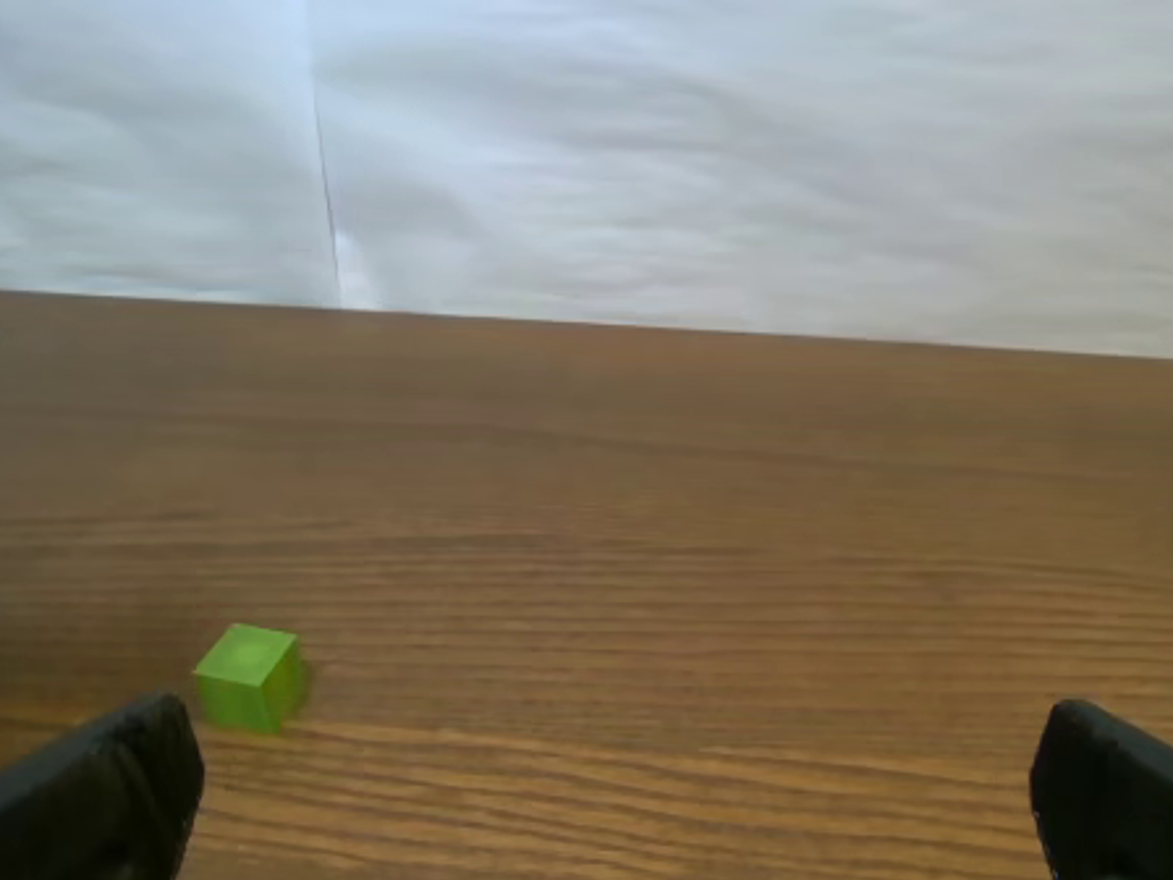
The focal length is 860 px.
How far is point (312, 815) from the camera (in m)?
0.280
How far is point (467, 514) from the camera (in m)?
0.428
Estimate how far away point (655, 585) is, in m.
0.389
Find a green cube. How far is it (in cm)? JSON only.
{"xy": [252, 671], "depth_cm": 29.9}
